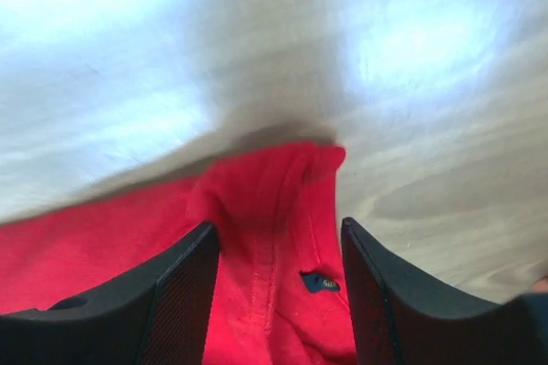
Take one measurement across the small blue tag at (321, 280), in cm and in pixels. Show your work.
True span ≈ 1.6 cm
Opposite edges: (304, 282), (335, 280)
Span in the image = √((335 - 304)² + (282 - 280)²) = 31 px
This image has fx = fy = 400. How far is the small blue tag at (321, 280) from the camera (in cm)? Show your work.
Depth = focal length · true span / span in the image = 400 · 1.6 / 31 = 20.6 cm
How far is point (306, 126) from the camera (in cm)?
16.7
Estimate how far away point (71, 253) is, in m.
0.187
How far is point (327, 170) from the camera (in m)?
0.170
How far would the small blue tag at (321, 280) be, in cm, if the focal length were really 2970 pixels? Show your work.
Depth = focal length · true span / span in the image = 2970 · 1.6 / 31 = 153.3 cm
